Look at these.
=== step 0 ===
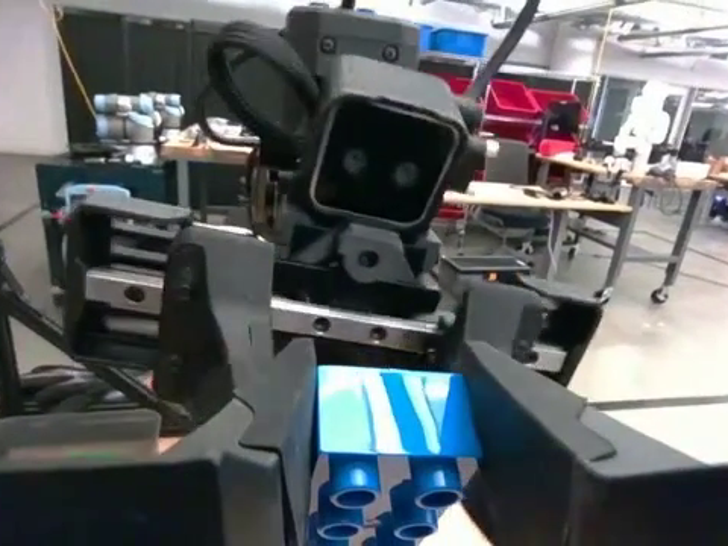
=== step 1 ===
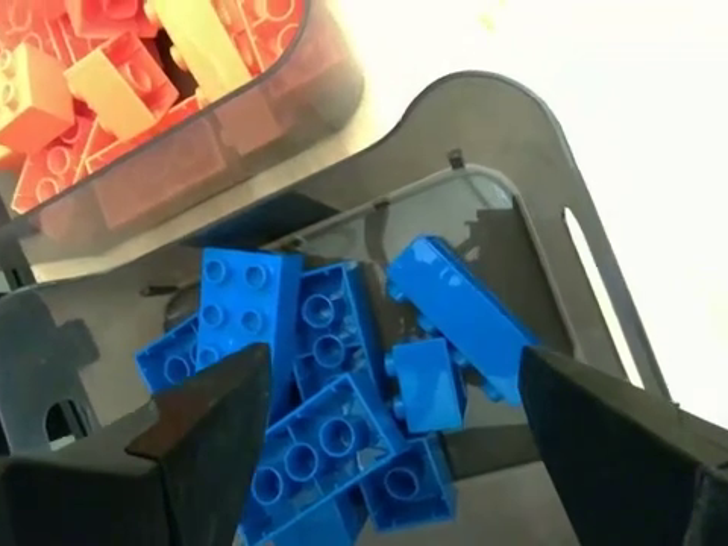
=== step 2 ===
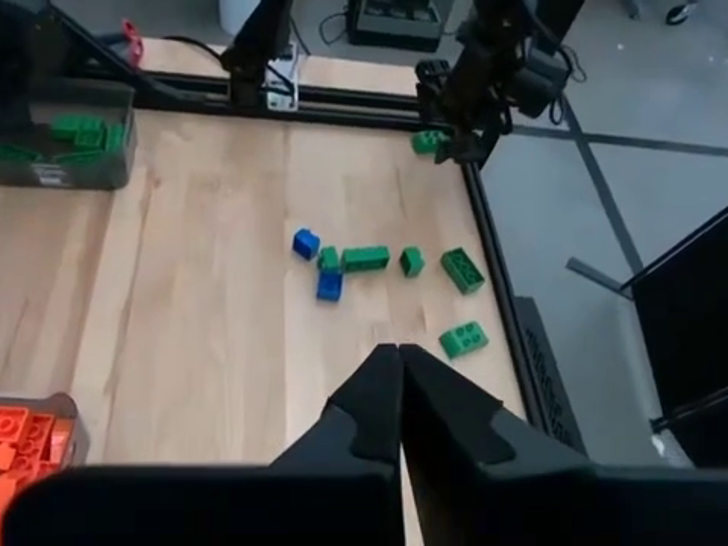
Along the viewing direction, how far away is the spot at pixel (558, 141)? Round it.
The distance from the camera to the spot at pixel (558, 141) is 239 cm.
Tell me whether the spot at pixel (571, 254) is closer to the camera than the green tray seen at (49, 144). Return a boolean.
false
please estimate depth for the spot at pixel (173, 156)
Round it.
The camera's distance to the spot at pixel (173, 156) comes out to 74 cm.
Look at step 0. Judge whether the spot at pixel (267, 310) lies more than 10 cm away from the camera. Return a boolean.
true
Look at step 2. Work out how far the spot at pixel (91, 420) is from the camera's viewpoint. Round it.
In camera coordinates, the spot at pixel (91, 420) has a depth of 52 cm.
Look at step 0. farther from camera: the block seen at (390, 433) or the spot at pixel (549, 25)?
Of the block seen at (390, 433) and the spot at pixel (549, 25), the one farther from the camera is the spot at pixel (549, 25).
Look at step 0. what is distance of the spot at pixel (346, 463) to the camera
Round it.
The distance between the lens and the spot at pixel (346, 463) is 9 cm.
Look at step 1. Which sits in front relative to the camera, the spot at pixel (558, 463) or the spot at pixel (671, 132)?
Comparing the spot at pixel (558, 463) with the spot at pixel (671, 132), the nearer to the camera is the spot at pixel (558, 463).
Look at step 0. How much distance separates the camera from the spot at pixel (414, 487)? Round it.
The depth of the spot at pixel (414, 487) is 9 cm.
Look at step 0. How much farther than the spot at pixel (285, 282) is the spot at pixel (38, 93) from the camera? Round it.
Relative to the spot at pixel (285, 282), the spot at pixel (38, 93) is further back by 467 cm.
